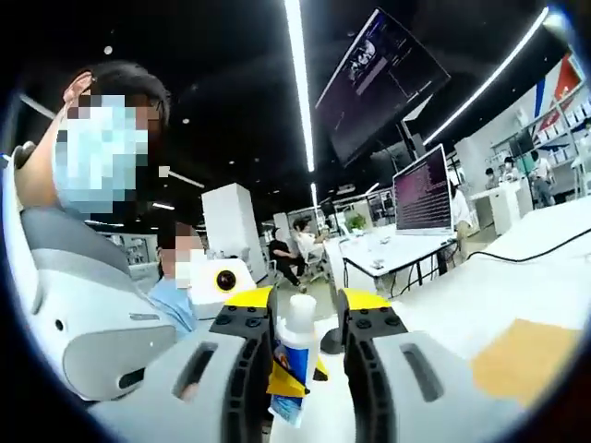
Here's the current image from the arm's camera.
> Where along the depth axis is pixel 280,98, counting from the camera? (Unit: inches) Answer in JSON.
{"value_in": 102.8}
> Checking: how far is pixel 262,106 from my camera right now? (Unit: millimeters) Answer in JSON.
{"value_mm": 2697}
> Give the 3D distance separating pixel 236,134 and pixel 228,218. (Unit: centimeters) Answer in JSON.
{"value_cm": 180.0}
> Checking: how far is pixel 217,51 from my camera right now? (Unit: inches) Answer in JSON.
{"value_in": 63.3}
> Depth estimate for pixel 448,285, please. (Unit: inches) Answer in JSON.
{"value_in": 13.9}
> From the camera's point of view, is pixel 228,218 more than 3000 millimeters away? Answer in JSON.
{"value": true}
